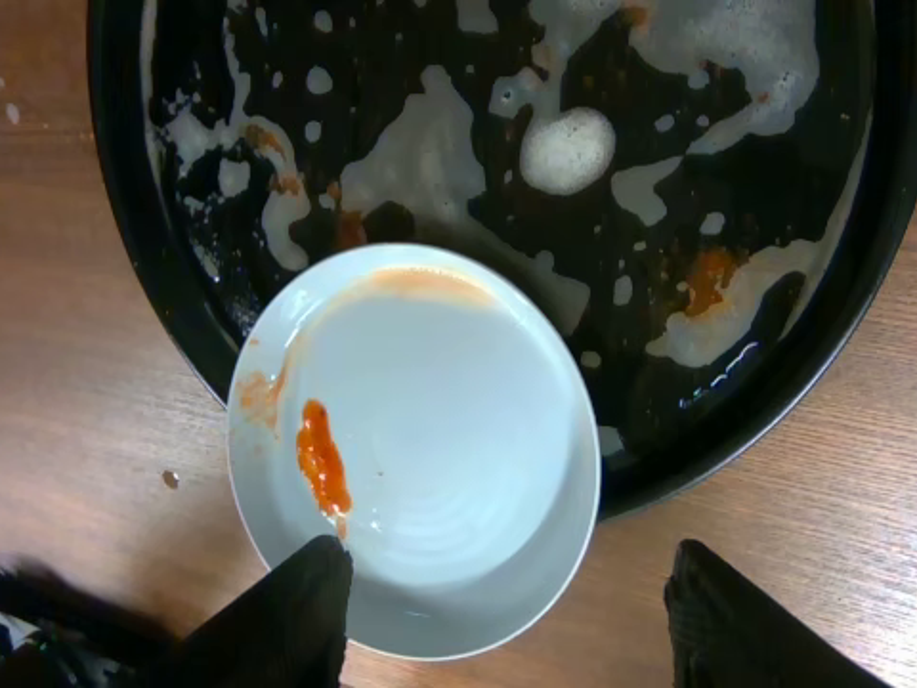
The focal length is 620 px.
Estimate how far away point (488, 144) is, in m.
0.262
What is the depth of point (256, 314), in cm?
32.8
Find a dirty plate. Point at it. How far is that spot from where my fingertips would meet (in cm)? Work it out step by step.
Where the fingertips would meet: at (503, 570), depth ≈ 9.5 cm
Dirty plate: at (415, 448), depth ≈ 29.4 cm
Forward = object depth - fingertip depth = 29.4 - 9.5 = 19.9 cm
Right of the fingertips ≈ -4.2 cm
Down from the fingertips ≈ 1.5 cm
Straight-line distance = √(forward² + right² + down²) = √(19.9² + (-4.2)² + 1.5²) = 20.4 cm
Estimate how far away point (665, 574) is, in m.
0.286
